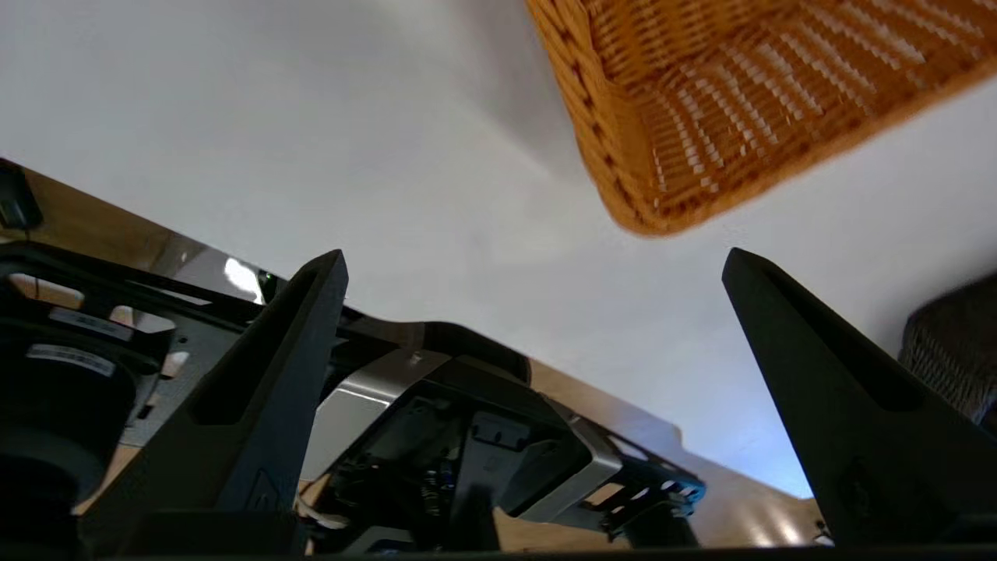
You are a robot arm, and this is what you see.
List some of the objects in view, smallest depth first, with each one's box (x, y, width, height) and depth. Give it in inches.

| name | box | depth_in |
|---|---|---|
| orange wicker basket | [527, 0, 470, 235] | 9.6 |
| dark woven fabric object | [900, 274, 97, 150] | 17.2 |

